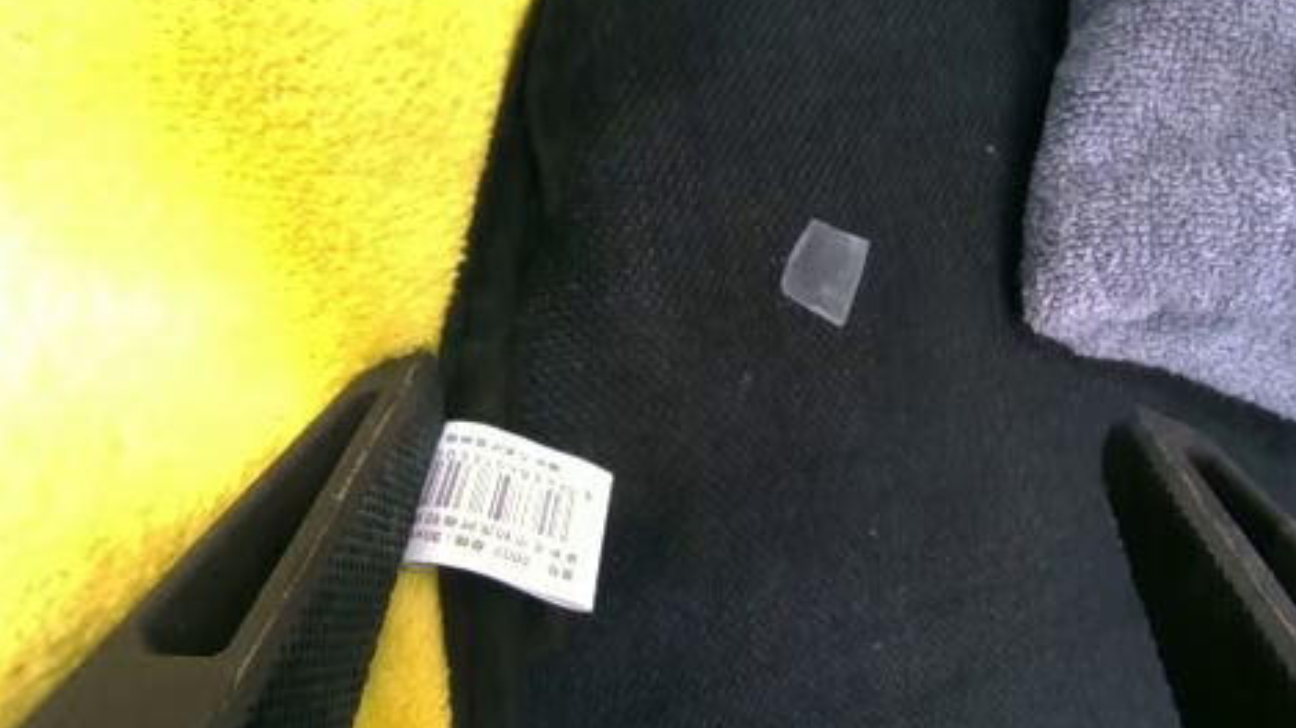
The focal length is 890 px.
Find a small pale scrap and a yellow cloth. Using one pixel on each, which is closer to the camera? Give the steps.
Small pale scrap: pixel (823, 274), depth ~ 15.8 cm
Yellow cloth: pixel (155, 150), depth ~ 9.6 cm
Depths: 9.6 < 15.8
Answer: yellow cloth
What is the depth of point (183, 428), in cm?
9.9
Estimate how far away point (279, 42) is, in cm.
10.4
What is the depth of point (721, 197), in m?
0.149
